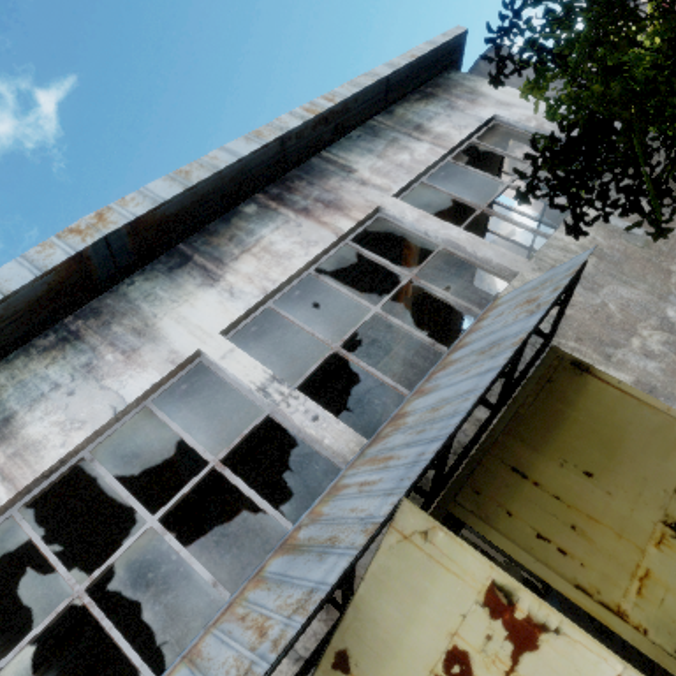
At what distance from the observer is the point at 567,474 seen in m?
6.46

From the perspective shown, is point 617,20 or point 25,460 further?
point 617,20

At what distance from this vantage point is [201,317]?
795cm

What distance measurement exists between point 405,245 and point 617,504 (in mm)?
7870

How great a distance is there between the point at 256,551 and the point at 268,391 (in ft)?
47.3

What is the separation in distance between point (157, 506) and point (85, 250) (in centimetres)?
721

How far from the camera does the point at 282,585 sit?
4.86 m

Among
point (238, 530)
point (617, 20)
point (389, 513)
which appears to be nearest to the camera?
point (389, 513)

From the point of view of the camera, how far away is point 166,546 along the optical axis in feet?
46.9

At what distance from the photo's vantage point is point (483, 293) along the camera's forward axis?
12812 mm

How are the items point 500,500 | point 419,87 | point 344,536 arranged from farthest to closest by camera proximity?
point 419,87, point 500,500, point 344,536

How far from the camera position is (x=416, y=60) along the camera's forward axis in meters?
11.8

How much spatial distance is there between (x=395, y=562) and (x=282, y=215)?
22.1 ft

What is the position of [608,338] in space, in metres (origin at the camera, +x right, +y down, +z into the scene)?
(3.67, -0.02, 7.77)

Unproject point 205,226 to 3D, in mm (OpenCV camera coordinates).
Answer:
(-2278, -1936, 9469)

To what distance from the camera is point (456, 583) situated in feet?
12.2

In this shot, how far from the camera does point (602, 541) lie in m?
6.00

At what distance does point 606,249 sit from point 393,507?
21.2 feet

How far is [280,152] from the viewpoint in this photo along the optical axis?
32.7 ft

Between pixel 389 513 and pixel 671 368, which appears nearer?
pixel 389 513

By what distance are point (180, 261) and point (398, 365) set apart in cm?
877

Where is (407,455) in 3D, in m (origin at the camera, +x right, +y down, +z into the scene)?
(0.63, 1.06, 5.27)

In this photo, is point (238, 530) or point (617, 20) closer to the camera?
point (617, 20)
